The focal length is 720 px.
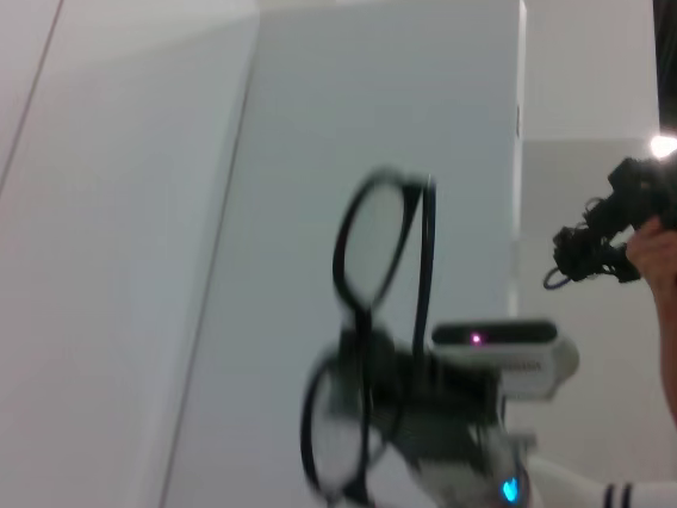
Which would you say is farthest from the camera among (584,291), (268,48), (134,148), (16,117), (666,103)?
(666,103)

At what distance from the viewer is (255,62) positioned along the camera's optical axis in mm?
1039

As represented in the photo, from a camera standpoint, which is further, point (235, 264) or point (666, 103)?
point (666, 103)

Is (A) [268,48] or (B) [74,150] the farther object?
(A) [268,48]

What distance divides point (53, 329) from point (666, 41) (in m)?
4.32

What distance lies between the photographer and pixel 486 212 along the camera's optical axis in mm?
847

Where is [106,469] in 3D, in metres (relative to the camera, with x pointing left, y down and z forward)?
(0.224, 0.208, 0.708)

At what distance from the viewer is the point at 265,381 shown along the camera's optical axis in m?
0.83

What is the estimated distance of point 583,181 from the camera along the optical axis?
1.83 metres

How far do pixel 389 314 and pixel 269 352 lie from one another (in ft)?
0.48

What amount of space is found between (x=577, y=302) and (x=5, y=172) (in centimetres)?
140.0

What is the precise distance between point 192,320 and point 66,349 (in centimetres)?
23.0

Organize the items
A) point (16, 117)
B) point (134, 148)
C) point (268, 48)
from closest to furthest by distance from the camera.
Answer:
point (16, 117) → point (134, 148) → point (268, 48)

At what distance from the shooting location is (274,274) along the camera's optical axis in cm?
88.3

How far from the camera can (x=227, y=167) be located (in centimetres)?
96.0

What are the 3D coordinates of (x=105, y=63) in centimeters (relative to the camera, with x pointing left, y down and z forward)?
(22.7, -18.5, 70.6)

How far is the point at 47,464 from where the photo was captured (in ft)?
2.05

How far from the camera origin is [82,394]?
0.67 meters

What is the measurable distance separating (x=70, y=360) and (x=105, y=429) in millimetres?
91

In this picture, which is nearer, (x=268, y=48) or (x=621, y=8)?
(x=268, y=48)

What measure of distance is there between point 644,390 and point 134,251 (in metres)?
1.24

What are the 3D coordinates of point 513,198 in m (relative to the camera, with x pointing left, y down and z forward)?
(-0.203, -0.065, 0.850)

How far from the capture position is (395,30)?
99.7cm
